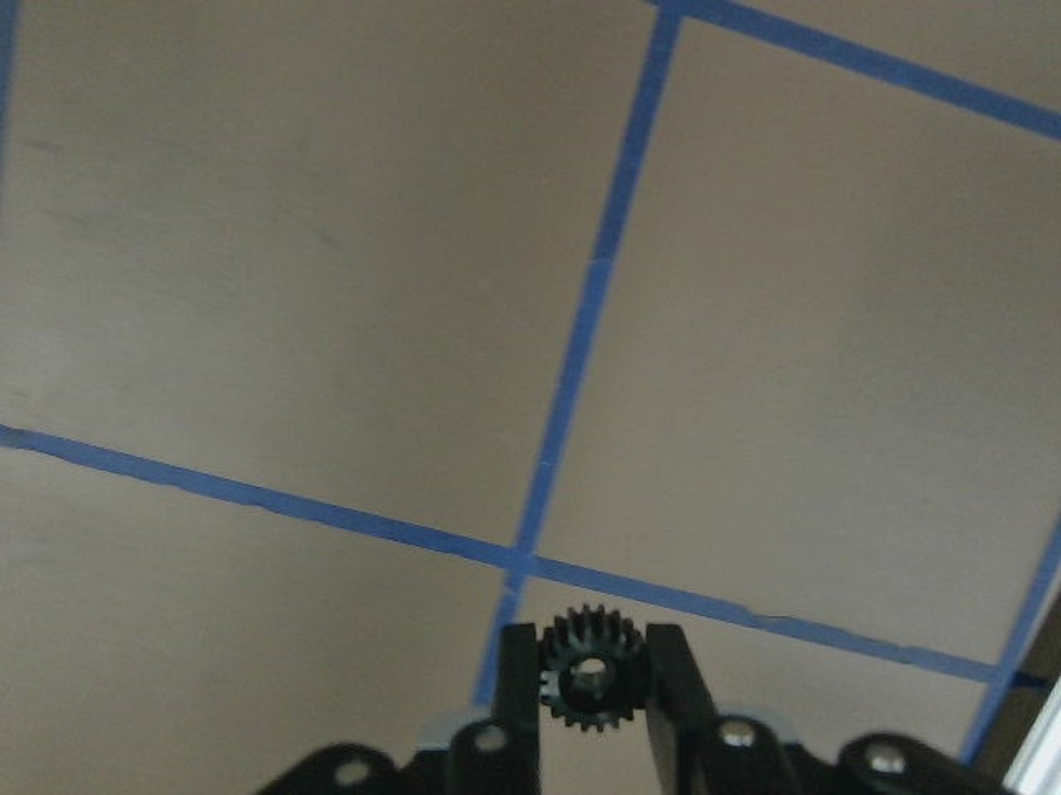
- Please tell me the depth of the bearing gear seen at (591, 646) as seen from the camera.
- About 144 millimeters.
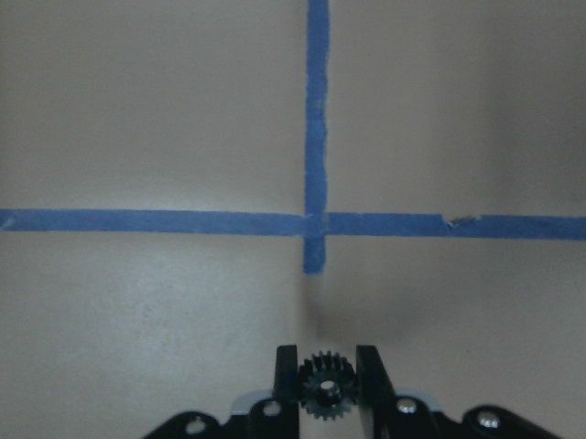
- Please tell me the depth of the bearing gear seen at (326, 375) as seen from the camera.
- About 140 millimeters.
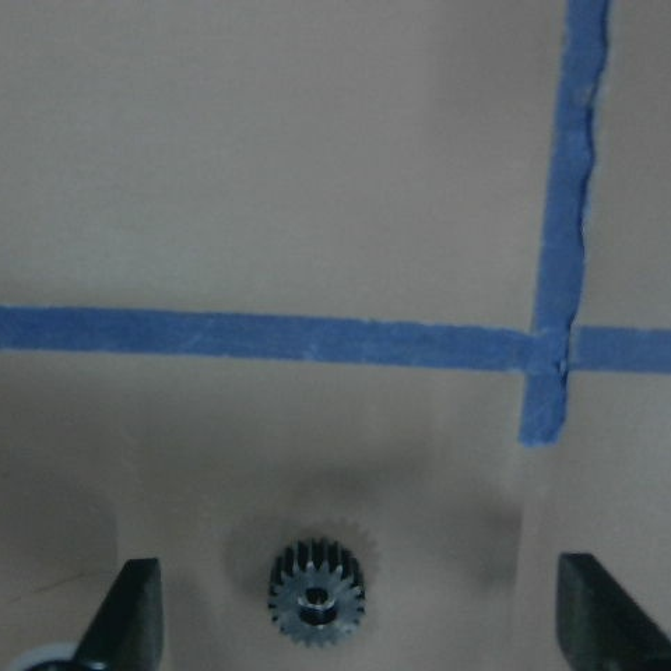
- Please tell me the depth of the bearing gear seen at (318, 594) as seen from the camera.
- About 147 millimeters.
